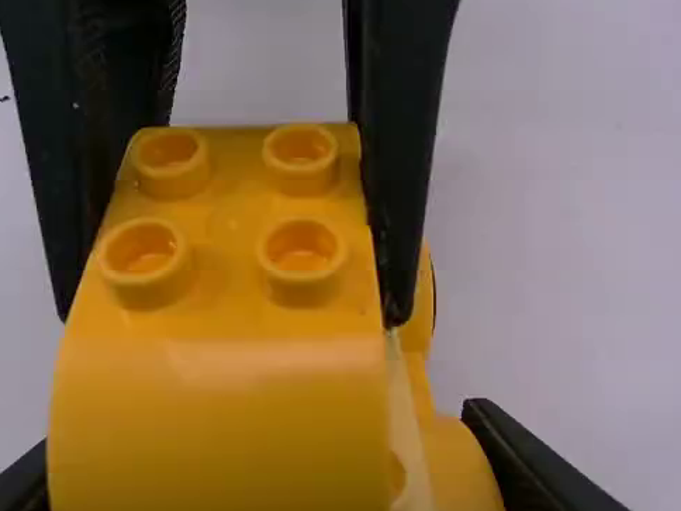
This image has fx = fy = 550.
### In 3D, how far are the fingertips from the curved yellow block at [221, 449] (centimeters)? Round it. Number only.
4

